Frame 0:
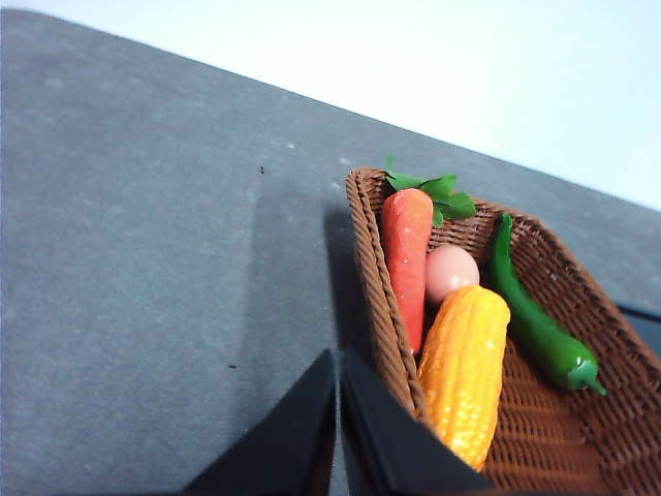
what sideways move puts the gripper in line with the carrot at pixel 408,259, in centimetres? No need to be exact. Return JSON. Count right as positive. {"right_cm": 5}
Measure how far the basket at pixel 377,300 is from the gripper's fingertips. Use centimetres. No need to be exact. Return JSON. {"answer_cm": 13}
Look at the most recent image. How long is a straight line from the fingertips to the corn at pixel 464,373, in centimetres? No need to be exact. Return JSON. {"answer_cm": 14}
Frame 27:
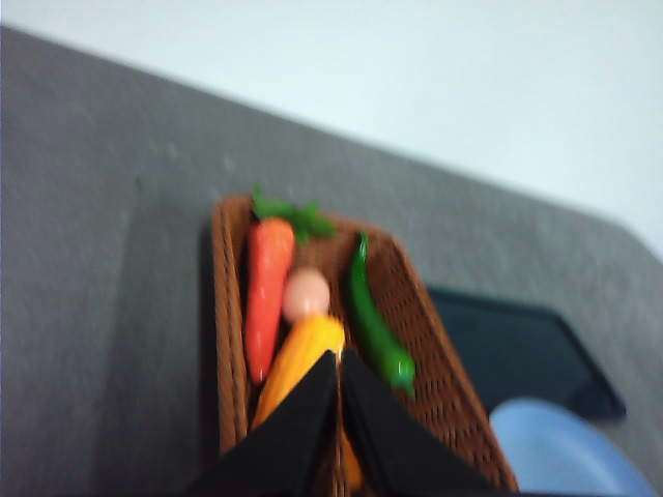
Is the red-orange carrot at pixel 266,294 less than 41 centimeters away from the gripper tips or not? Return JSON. {"answer": true}
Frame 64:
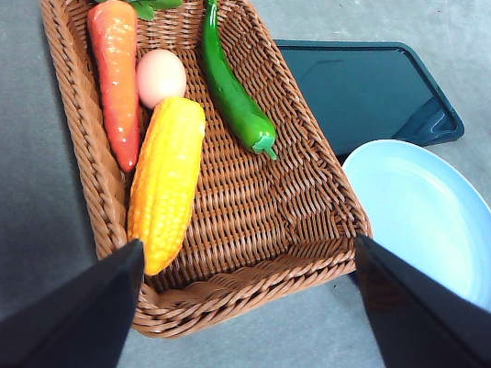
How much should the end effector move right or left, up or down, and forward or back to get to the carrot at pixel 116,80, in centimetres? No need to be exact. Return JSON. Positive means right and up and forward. {"right_cm": -11, "up_cm": 1, "forward_cm": 22}
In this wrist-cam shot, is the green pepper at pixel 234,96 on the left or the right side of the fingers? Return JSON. {"answer": "left"}
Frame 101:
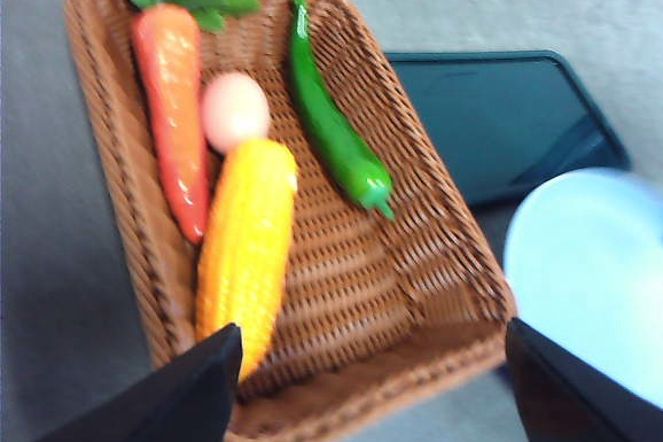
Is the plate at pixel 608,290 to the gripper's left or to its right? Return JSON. {"answer": "right"}
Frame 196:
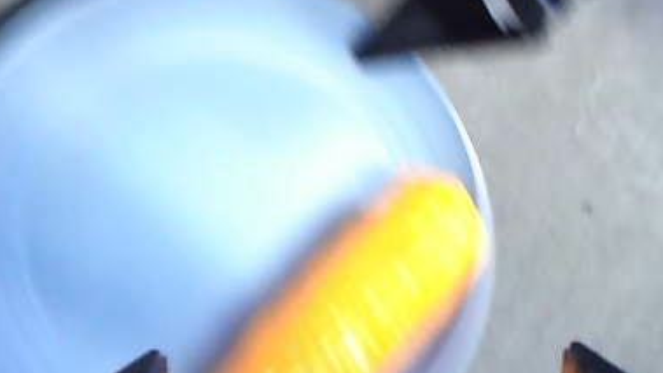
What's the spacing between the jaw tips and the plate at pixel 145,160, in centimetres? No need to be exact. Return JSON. {"answer_cm": 22}
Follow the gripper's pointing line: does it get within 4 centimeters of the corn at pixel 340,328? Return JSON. {"answer": false}
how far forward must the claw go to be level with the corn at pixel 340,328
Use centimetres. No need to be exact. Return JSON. {"answer_cm": 16}
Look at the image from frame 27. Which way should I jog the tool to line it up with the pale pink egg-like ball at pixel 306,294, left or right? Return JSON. {"answer": "left"}
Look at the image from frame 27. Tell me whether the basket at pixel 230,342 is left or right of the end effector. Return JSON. {"answer": "left"}
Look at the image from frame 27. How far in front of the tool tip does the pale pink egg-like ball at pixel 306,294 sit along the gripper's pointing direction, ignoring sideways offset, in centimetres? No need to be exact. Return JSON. {"answer_cm": 25}
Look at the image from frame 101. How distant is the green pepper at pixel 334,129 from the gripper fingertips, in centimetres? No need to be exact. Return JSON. {"answer_cm": 26}
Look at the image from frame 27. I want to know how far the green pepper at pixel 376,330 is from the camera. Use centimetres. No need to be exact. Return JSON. {"answer_cm": 42}
